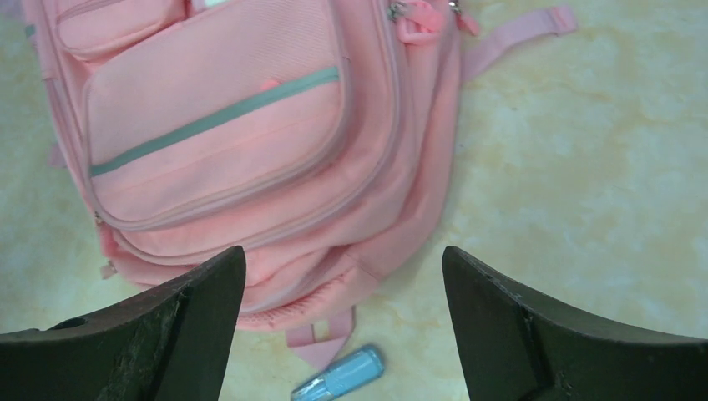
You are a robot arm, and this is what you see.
Q1. quick check: the blue tube at column 338, row 376 or pixel column 294, row 40 closer to cam? Reply in plain English.
A1. Comparing the blue tube at column 338, row 376 with pixel column 294, row 40, the nearer to the camera is pixel column 294, row 40.

Q2. What distance separates pixel column 505, row 140 from the camera? Reply in plain English.
A2. The range from the camera to pixel column 505, row 140 is 30.9 cm.

Q3. I'm checking: pixel column 176, row 98 further than 47 cm from the camera?
A3. No

Q4. Report the depth value at pixel column 165, row 111. Reply in plain English.
A4. Relative to the camera, pixel column 165, row 111 sits at a depth of 26.2 cm.

Q5. In three-dimensional space, how far apart are pixel column 513, row 140 and the blue tube at column 338, row 376? Reply in plain English.
A5. The estimated distance from the blue tube at column 338, row 376 to pixel column 513, row 140 is 24.6 cm.

Q6. Estimate the true distance between pixel column 176, row 98 and pixel column 294, row 40. Reply in plain English.
A6. The actual distance between pixel column 176, row 98 and pixel column 294, row 40 is close to 9.8 cm.

Q7. Depth to pixel column 379, row 337, please. Reply in plain English.
A7. The distance from the camera to pixel column 379, row 337 comes out to 30.6 cm.

